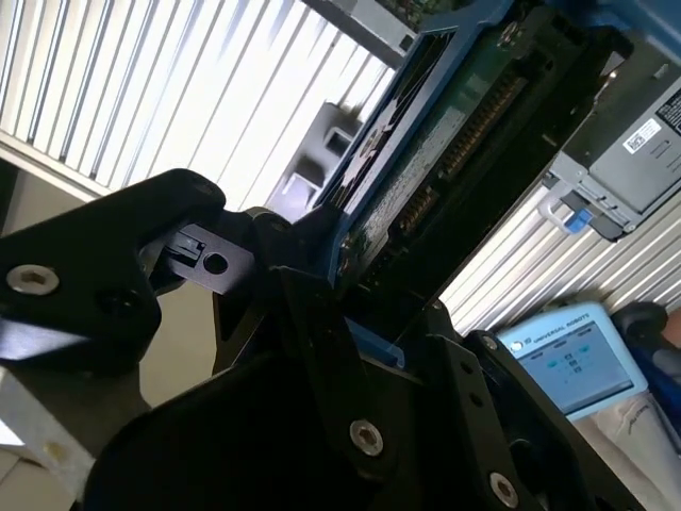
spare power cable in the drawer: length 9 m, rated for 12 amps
1. Is it the spot at (457, 139) or the teach pendant at (574, 356) that's farther from the camera?
teach pendant
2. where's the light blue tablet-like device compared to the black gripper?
it's to the right of the gripper, towards the lower right of the photo.
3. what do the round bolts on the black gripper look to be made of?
shiny metal
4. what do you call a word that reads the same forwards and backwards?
a palindrome
5. Depth to the surface at (574, 197), please. (in mm) Digits only.
357
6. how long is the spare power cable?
the spare power cable is 9 m long.
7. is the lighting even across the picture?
no, the ridged surface in the back is very bright while the gripper up front is quite dark.
